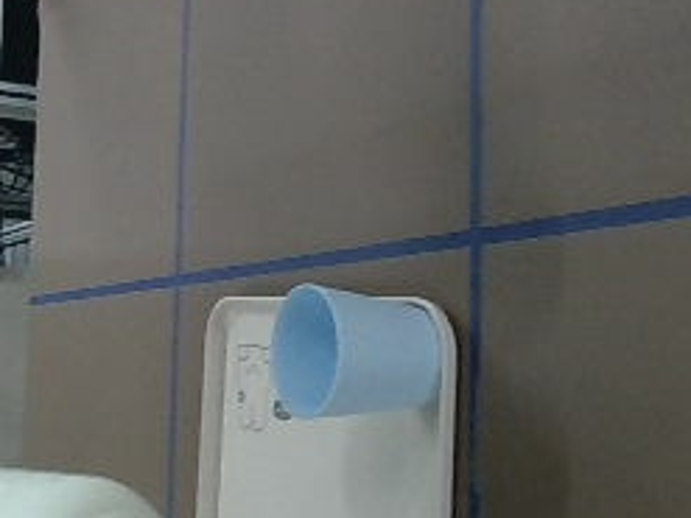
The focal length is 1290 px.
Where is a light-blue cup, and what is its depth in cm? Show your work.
Position in the image: (353, 351)
Edge pixels: (272, 352), (440, 352)
Size in the image = 440 - 272 = 168 px
True size ≈ 9.7 cm
Depth = focal length · true size / size in the image = 1290 · 9.7 / 168 = 74.5 cm
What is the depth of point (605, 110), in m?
0.65
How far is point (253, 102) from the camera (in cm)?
100.6
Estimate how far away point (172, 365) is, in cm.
110.1
